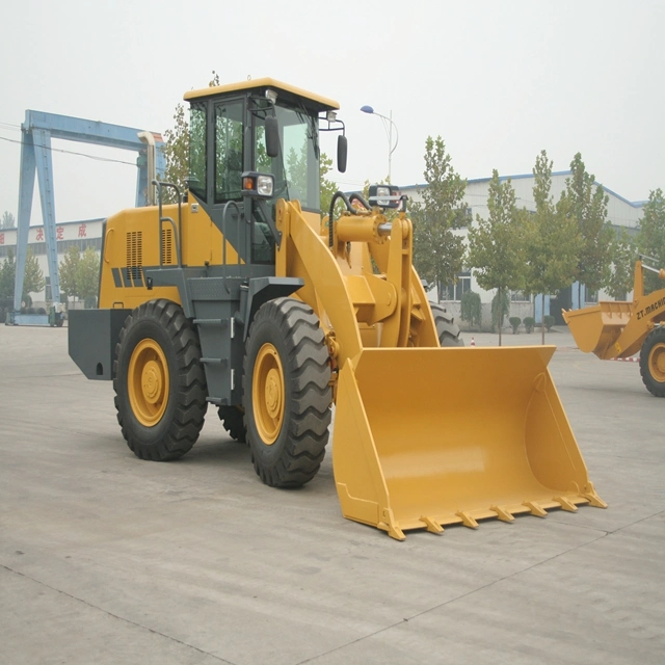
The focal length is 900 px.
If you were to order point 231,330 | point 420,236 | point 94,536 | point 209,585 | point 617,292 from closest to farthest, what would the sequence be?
point 209,585 → point 94,536 → point 231,330 → point 420,236 → point 617,292

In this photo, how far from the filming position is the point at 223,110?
8.85 m

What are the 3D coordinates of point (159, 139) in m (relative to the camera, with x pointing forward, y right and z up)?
(27.69, -5.32, 5.92)

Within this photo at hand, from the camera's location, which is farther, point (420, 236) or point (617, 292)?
point (617, 292)

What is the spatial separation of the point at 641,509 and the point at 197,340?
434 cm

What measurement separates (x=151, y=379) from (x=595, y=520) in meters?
4.63

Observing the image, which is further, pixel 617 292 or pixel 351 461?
pixel 617 292

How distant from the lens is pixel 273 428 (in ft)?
25.1

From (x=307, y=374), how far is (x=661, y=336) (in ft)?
37.2

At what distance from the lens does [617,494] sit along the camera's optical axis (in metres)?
7.60

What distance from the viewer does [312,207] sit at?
29.3ft

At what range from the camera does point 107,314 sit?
391 inches

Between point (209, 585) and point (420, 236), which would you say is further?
point (420, 236)

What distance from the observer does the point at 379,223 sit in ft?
26.9

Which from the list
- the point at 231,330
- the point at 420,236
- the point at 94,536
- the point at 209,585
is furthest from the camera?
the point at 420,236

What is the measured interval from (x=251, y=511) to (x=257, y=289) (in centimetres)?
211

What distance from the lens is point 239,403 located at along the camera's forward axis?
837 cm

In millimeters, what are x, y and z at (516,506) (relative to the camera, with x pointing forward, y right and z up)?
(6762, 1384, -1306)

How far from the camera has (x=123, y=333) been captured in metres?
9.48

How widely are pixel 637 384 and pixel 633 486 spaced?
11.3 m

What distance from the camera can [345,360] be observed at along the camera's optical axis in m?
7.29

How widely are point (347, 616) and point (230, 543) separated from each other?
60.1 inches

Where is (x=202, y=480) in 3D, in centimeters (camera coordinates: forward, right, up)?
(806, -117, -133)
